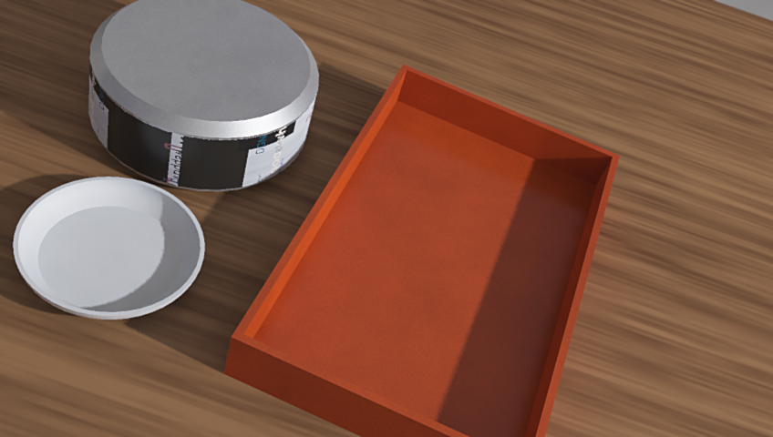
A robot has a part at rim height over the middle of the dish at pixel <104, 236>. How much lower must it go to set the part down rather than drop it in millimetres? 7 mm
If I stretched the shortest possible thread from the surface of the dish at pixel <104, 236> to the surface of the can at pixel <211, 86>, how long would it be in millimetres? 7 mm
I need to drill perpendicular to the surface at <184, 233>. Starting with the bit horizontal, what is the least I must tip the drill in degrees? 48 deg
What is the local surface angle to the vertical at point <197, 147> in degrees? 0 deg
